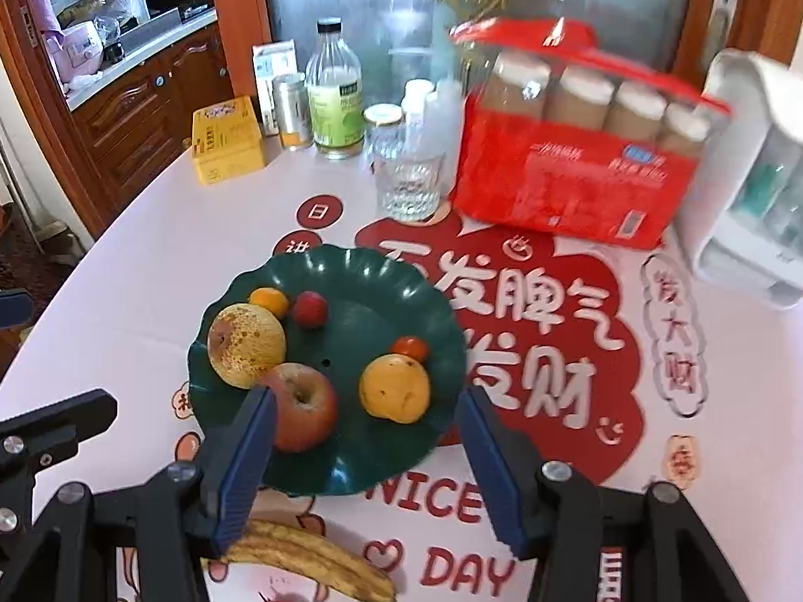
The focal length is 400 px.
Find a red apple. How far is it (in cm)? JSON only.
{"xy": [306, 398], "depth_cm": 27.2}
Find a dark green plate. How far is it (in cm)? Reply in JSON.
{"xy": [378, 298], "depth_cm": 37.6}
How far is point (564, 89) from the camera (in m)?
0.31
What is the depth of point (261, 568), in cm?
24.0
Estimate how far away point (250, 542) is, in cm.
22.6
